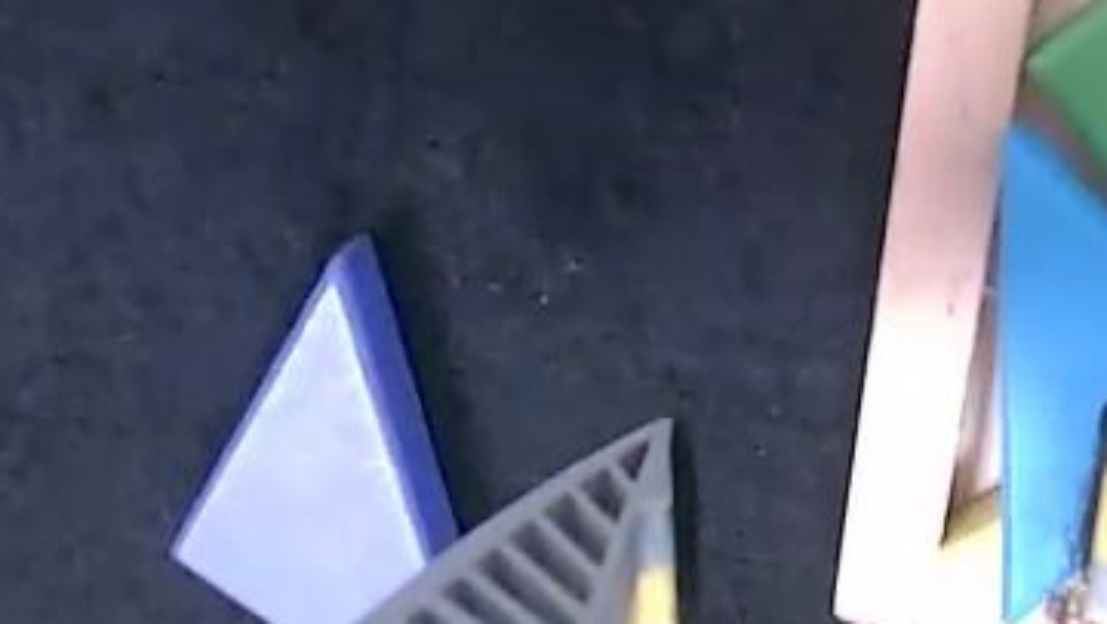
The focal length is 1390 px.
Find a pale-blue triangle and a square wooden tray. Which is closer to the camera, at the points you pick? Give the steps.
Pale-blue triangle: pixel (324, 453), depth ~ 15.5 cm
Square wooden tray: pixel (930, 121), depth ~ 13.2 cm
Compare the depths: 13.2 < 15.5
Closer to the camera: square wooden tray
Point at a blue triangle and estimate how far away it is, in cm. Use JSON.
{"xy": [1077, 336], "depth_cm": 12.6}
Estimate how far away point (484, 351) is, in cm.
15.5
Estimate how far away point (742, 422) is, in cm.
15.1
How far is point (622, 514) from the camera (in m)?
0.11
